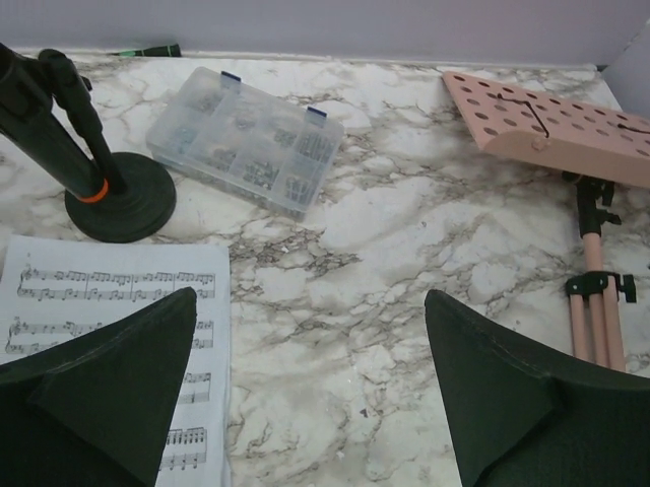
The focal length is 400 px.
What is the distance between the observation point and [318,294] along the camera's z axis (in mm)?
448

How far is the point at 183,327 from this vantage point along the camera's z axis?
135mm

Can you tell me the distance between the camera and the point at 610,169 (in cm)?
47.4

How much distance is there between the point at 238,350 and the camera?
1.328 ft

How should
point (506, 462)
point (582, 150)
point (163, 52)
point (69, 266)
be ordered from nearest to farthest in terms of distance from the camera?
point (506, 462) < point (69, 266) < point (582, 150) < point (163, 52)

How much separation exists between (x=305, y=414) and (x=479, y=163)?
423 mm

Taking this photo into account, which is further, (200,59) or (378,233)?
(200,59)

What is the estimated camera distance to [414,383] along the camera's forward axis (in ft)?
1.406

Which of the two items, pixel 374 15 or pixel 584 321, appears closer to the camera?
pixel 584 321

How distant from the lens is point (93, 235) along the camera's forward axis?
0.416 m

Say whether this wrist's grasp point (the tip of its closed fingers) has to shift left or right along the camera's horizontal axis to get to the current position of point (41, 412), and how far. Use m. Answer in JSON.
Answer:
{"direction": "left", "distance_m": 0.043}

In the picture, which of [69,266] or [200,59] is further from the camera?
[200,59]

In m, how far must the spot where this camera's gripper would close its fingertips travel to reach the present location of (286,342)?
0.284

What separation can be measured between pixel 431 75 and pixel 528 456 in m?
0.663

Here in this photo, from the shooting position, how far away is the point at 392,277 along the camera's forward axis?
47.5cm

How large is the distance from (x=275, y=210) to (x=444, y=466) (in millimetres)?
328

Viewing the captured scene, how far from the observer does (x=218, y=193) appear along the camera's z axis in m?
0.475

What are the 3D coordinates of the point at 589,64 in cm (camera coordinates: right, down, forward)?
(49.8, -35.1, 75.0)

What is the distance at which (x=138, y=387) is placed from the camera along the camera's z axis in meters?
0.103

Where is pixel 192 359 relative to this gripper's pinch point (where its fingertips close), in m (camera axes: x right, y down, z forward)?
(-0.127, 0.091, 0.241)

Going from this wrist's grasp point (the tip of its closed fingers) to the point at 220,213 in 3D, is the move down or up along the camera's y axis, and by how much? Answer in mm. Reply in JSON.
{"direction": "up", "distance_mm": 60}

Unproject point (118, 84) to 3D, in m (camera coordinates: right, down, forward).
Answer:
(-0.272, -0.212, 0.510)

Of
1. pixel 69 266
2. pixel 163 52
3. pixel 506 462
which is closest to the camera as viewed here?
pixel 506 462

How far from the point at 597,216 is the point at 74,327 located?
0.638 meters

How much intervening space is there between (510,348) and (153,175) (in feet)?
1.460

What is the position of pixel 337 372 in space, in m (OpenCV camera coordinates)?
(0.010, 0.130, 0.416)

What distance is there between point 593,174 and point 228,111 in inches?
17.73
